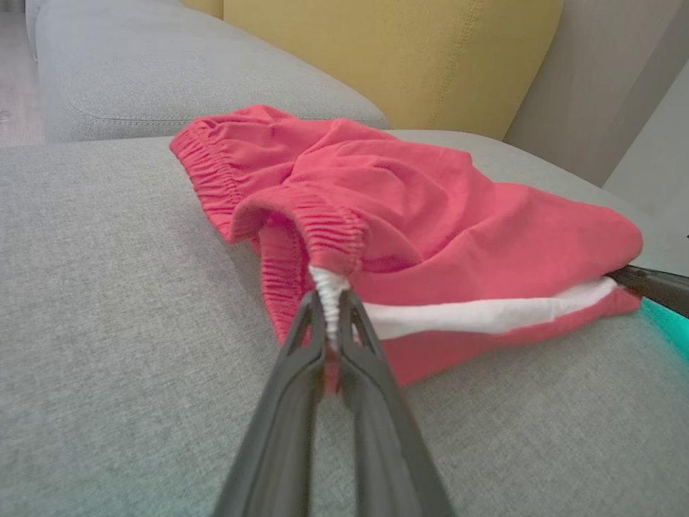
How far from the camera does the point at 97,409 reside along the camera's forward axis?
0.111 m

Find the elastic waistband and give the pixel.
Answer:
[329,237]

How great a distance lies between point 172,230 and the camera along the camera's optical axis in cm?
19.0

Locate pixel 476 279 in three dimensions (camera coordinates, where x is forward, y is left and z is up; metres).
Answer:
(0.183, -0.068, -0.011)

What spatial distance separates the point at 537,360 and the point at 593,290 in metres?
0.084

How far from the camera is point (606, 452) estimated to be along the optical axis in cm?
15.9

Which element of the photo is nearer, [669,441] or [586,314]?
[669,441]

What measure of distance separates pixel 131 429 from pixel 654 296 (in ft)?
1.060

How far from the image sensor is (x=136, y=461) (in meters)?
0.103

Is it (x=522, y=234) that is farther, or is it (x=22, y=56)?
(x=22, y=56)

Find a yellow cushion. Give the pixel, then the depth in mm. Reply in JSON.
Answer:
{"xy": [387, 50], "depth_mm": 749}

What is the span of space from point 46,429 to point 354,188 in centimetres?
14.6

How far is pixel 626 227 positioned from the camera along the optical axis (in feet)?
0.884

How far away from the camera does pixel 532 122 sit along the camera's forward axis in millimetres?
858

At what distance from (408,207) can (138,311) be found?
0.442 ft

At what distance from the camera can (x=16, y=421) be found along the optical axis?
101 millimetres

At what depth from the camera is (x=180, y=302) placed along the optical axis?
0.153 m

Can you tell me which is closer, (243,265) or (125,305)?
(125,305)

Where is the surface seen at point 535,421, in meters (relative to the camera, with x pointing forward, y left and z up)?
(0.159, -0.088, -0.075)
